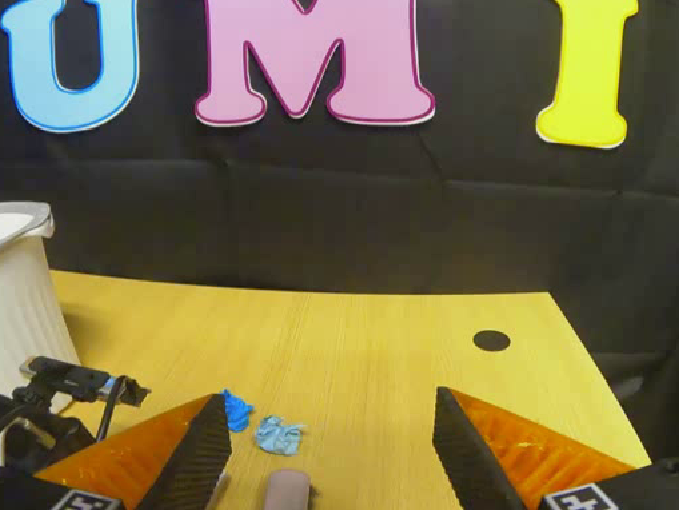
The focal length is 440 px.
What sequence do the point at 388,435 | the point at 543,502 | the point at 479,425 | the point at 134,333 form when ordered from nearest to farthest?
the point at 543,502
the point at 479,425
the point at 388,435
the point at 134,333

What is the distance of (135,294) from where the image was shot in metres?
0.68

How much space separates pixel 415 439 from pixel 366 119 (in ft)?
1.52

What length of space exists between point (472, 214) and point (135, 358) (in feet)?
1.77

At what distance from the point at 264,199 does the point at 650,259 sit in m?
0.70

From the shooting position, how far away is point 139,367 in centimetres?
49.3

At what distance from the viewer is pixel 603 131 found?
1.798 ft

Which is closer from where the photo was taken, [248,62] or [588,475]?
[588,475]

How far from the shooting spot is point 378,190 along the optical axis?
24.39 inches

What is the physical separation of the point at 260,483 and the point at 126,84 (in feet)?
2.08

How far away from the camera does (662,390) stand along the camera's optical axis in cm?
72.8

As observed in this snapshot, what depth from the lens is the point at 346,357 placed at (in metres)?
0.54

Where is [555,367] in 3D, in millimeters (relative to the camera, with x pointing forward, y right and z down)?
(480, 275, 168)

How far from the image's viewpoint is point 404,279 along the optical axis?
688 mm

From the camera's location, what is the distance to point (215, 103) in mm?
568

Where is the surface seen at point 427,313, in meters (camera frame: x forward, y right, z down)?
(0.635, 0.134, 0.101)

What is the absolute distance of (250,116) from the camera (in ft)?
1.89

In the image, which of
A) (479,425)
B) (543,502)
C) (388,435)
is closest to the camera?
(543,502)

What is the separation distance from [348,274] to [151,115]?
42.7 centimetres

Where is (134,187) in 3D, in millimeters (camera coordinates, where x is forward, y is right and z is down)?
(637, -339, -121)

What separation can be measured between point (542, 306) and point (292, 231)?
1.391 ft

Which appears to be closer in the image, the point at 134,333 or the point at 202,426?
the point at 202,426

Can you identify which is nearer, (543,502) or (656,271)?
(543,502)
